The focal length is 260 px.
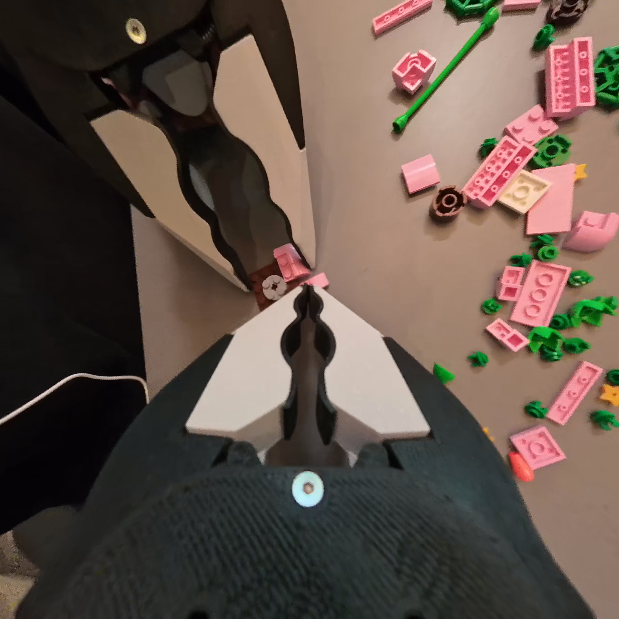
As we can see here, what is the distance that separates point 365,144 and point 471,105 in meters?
0.058

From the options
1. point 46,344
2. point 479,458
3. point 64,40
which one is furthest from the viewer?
point 46,344

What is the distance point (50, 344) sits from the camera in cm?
16.7

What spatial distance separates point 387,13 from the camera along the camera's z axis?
0.494ft

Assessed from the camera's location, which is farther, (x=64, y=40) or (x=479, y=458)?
(x=64, y=40)

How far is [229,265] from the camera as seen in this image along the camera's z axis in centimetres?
14.6

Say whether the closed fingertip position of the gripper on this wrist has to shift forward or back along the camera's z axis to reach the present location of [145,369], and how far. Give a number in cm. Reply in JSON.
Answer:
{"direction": "forward", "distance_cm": 5.8}

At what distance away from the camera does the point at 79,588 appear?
0.127 feet

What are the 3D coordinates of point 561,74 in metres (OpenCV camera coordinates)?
(0.122, -0.113, 0.125)

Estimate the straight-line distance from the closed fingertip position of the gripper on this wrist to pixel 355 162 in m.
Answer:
0.081

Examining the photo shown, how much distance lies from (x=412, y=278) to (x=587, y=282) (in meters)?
0.076

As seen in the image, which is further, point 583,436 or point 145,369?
point 145,369

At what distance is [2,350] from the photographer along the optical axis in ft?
0.489

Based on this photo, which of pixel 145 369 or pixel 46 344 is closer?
pixel 46 344

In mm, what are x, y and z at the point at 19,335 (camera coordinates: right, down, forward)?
(-175, 15, 157)

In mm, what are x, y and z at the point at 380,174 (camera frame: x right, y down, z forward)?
(43, -80, 155)

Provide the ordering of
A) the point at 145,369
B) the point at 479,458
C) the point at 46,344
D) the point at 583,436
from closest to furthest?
the point at 479,458 < the point at 583,436 < the point at 46,344 < the point at 145,369

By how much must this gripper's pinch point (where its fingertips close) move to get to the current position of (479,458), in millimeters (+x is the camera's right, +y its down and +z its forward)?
(38, 48, -94)

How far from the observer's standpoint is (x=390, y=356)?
8.6cm

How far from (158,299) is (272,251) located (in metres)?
0.101

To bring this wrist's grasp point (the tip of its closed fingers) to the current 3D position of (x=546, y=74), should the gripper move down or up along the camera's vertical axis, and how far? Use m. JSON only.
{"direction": "up", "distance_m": 0.100}

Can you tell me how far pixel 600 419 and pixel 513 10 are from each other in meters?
0.210

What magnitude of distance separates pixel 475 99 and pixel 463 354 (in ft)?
0.453

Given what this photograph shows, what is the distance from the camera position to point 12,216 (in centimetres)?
17.2

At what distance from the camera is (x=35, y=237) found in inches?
7.05

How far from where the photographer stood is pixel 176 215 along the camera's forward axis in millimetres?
127

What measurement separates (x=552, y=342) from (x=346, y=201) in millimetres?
130
